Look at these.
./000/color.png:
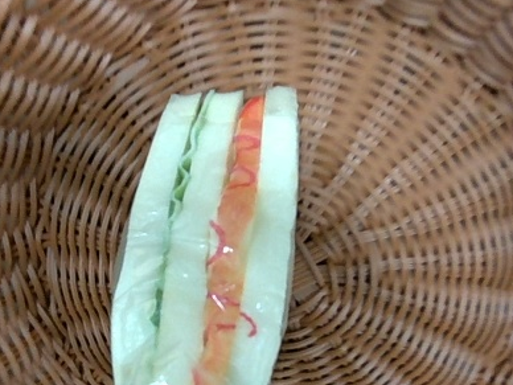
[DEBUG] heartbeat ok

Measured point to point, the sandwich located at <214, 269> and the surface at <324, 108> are 99 mm apart.
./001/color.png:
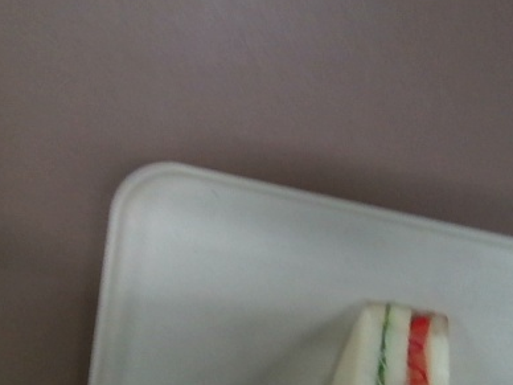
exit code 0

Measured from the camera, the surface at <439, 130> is 277 mm away.
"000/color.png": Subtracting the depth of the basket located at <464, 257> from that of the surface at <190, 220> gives -66 mm.
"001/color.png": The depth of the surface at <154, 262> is 296 mm.
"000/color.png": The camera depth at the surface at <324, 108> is 215 mm.
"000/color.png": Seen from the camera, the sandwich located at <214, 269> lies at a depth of 141 mm.
